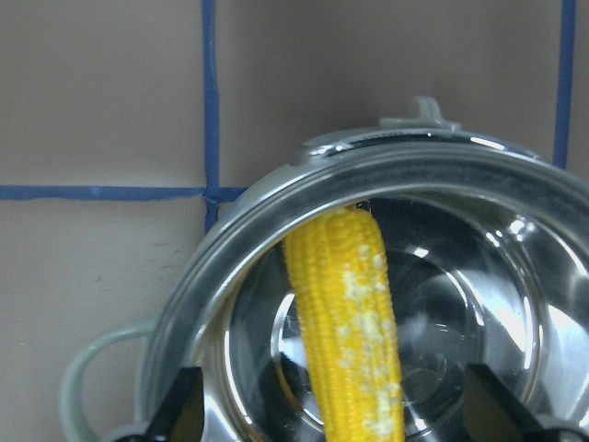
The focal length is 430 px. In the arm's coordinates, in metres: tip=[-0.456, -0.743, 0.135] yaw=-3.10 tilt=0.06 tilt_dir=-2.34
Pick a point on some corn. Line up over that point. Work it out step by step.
Corn: pixel (336, 260)
Where the gripper would land: (318, 330)
Gap right in the image: about 0.009 m
Gap up in the image: about 0.037 m
Image right, in the arm's axes = (cos(yaw), sin(yaw)) = (cos(-3.10), sin(-3.10)) = (-0.999, -0.042)
Image up, in the arm's axes = (-sin(yaw), cos(yaw)) = (0.042, -0.999)
Move = gap right * image right + gap up * image up = 0.009 * (-0.999, -0.042) + 0.037 * (0.042, -0.999) = (-0.007, -0.037) m
New position = tip + move = (-0.456, -0.743) + (-0.007, -0.037) = (-0.463, -0.780) m
Length of the move = sqrt((-0.007)^2 + (-0.037)^2) = 0.038 m
Lined up before moving (within 0.02 m)? 0.038 >= 0.02, so no
